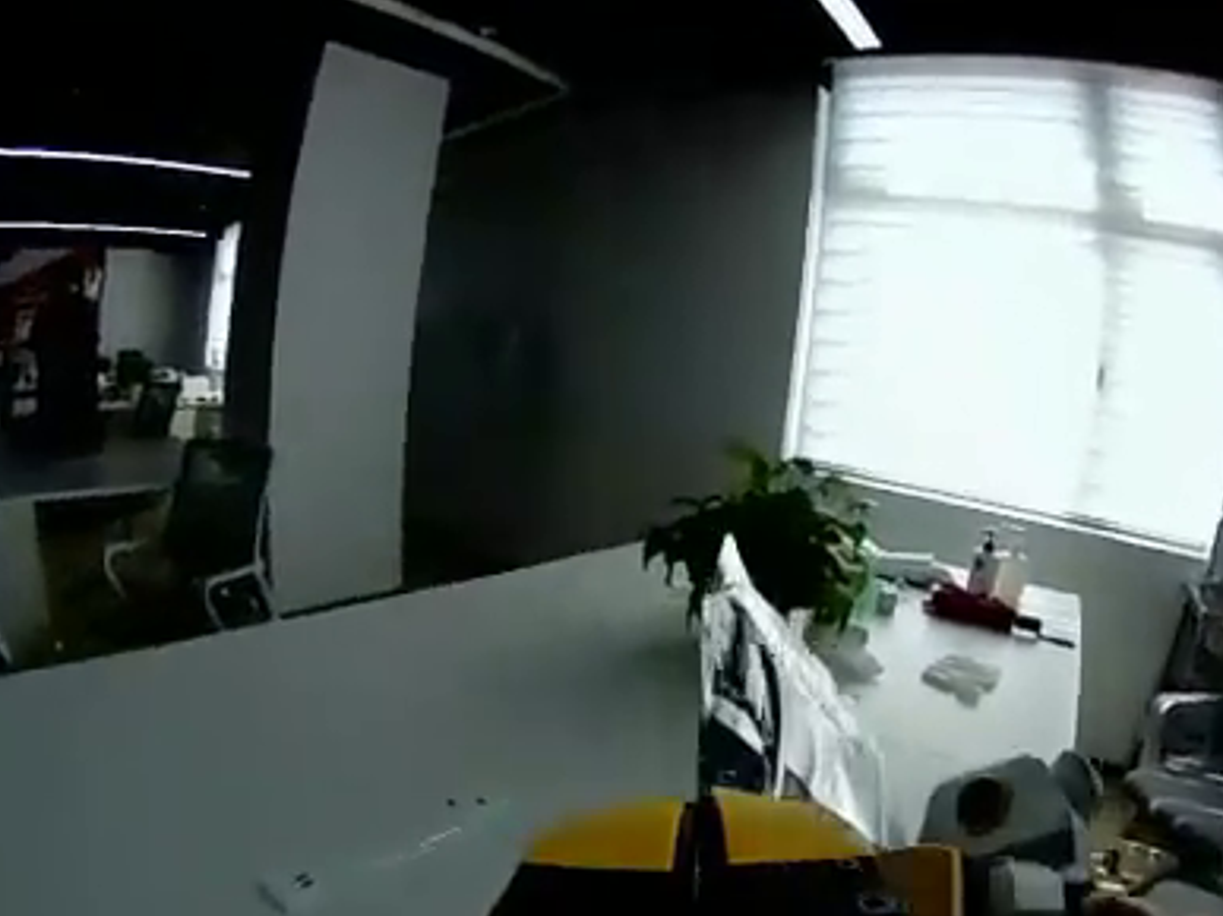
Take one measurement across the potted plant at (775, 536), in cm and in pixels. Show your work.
Physical span ≈ 35.3 cm
Opposite edges: (664, 524), (865, 547)
Apparent span = √((865 - 664)² + (547 - 524)²) = 202 px
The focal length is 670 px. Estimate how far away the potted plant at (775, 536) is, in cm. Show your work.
Depth = focal length · physical span / apparent span = 670 · 35.3 / 202 = 117.1 cm
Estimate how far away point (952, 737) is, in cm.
89.3
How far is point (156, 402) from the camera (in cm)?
283.5
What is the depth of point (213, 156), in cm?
358.5
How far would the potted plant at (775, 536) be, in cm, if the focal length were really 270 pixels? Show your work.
Depth = focal length · physical span / apparent span = 270 · 35.3 / 202 = 47.2 cm
